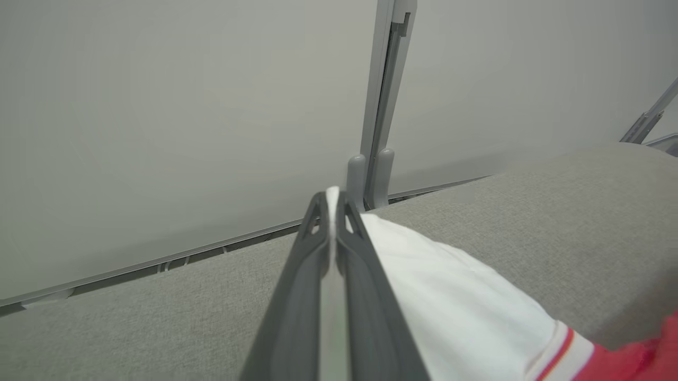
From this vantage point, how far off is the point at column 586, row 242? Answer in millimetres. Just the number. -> 262
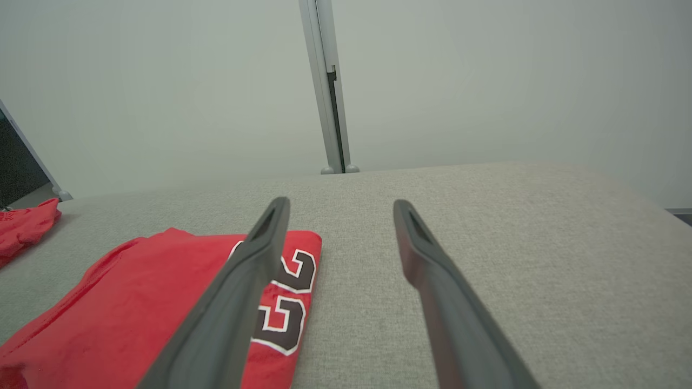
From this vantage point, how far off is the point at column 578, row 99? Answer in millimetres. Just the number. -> 574
